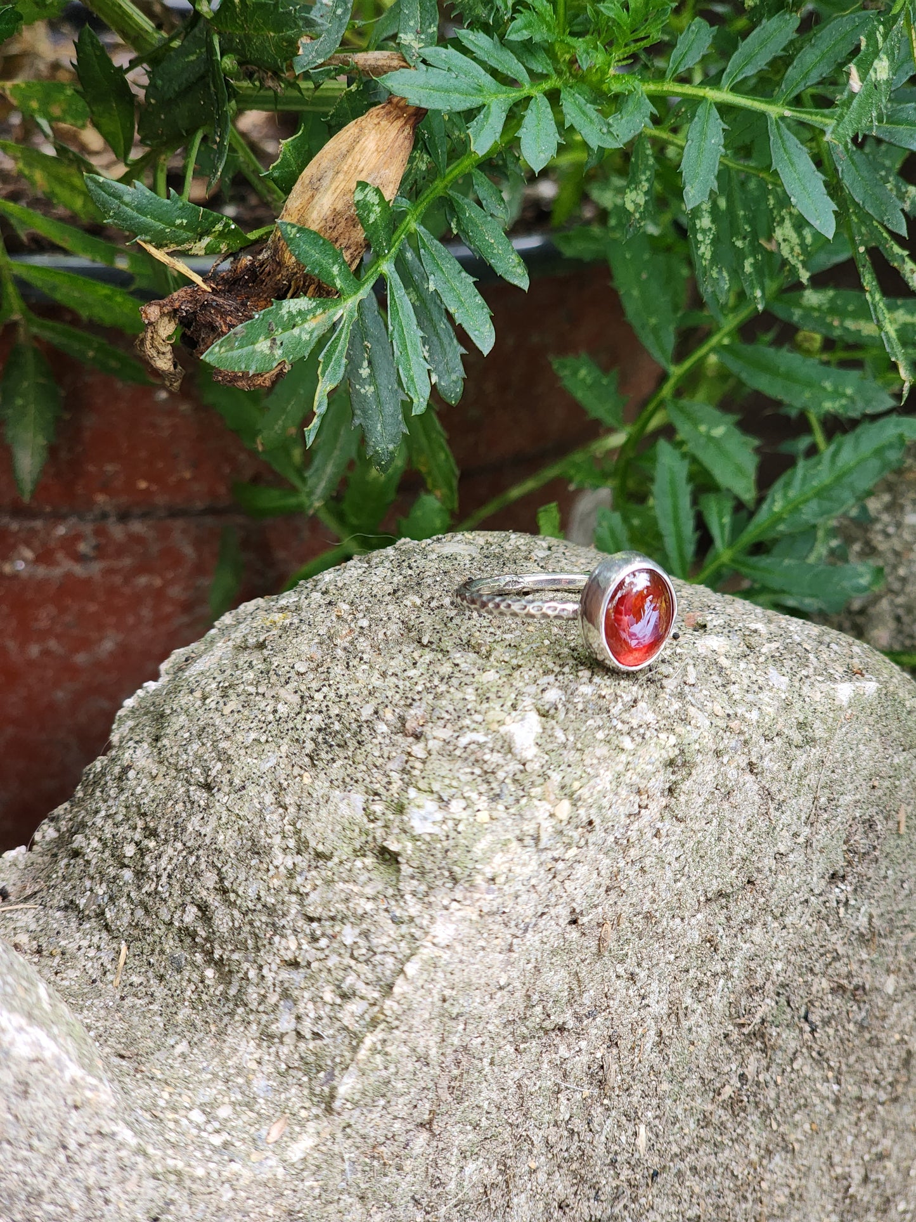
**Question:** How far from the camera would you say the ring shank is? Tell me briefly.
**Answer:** Close to 6.8 in.

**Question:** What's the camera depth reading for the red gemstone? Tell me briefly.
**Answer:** Somewhere near 6.6 in.

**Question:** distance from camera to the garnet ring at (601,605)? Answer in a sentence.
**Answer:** I'd say 6.5 in.

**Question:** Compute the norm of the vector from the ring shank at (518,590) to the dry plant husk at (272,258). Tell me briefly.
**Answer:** Estimated: 1.8 in.

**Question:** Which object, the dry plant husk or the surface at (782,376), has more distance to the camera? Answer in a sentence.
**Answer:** The surface at (782,376) is deeper.

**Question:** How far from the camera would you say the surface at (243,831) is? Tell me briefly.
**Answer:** Close to 6.6 in.

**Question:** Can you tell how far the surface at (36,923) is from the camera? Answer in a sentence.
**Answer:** The camera is 6.8 in from the surface at (36,923).

